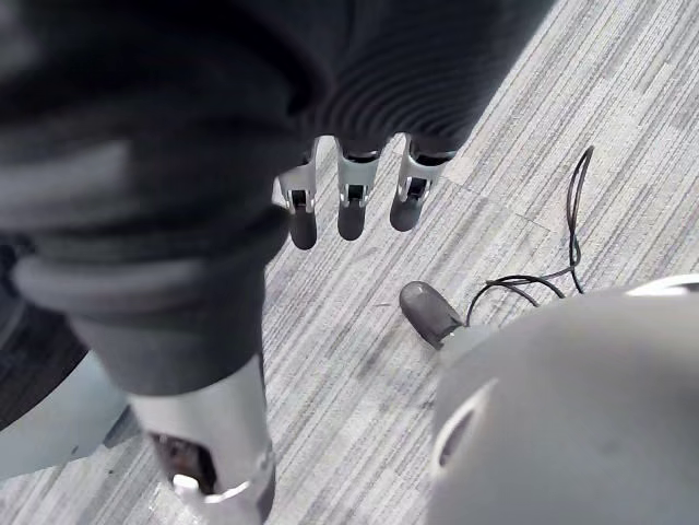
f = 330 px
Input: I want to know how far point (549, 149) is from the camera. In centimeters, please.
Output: 60.0cm
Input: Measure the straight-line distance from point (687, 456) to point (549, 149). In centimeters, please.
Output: 65.0cm
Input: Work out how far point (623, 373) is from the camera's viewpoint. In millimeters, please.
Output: 112mm
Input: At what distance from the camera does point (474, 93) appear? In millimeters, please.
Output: 66mm
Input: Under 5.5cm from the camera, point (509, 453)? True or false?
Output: false
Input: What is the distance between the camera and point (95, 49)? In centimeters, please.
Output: 3.2cm
